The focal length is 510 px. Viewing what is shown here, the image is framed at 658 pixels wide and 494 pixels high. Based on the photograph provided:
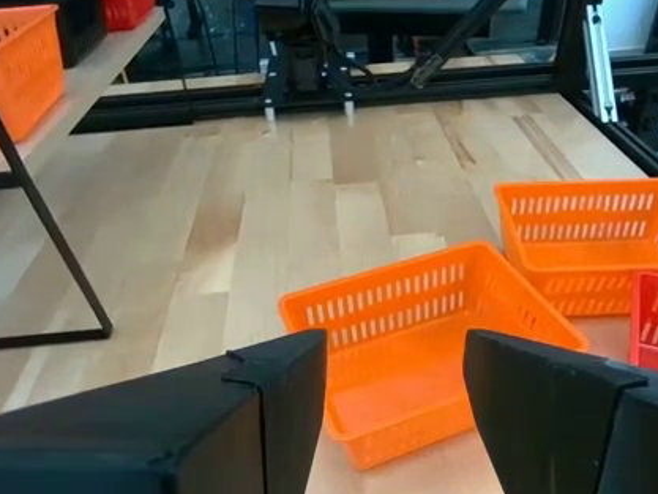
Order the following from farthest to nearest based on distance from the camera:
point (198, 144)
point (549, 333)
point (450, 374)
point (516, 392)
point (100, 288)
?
1. point (198, 144)
2. point (100, 288)
3. point (450, 374)
4. point (549, 333)
5. point (516, 392)

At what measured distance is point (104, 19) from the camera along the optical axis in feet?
1.723

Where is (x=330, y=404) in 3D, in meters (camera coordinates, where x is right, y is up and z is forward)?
(0.001, -0.103, 0.330)

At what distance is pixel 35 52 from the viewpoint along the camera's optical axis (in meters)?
0.352

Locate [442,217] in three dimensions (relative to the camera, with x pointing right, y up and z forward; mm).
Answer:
(110, 29, 493)

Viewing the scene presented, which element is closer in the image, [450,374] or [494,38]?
[450,374]

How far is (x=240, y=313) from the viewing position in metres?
0.412

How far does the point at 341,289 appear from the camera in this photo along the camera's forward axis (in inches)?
13.57

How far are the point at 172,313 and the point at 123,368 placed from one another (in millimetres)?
60

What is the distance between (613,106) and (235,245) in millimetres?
493

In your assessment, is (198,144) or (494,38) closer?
(198,144)

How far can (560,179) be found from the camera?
1.733ft

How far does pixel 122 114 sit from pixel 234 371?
0.736 metres

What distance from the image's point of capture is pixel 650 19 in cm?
255.1

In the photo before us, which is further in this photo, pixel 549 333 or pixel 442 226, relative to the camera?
pixel 442 226

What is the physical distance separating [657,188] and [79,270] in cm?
45.5

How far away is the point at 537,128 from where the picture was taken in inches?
24.38

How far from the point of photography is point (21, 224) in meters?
0.547

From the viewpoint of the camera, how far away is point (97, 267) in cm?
47.5

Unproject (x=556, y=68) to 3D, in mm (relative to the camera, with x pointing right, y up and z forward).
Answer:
(308, 241, 684)

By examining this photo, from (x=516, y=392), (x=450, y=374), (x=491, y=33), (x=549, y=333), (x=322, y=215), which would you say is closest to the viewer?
(x=516, y=392)

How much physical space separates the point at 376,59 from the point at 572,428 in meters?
0.989

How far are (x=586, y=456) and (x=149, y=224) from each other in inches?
20.18
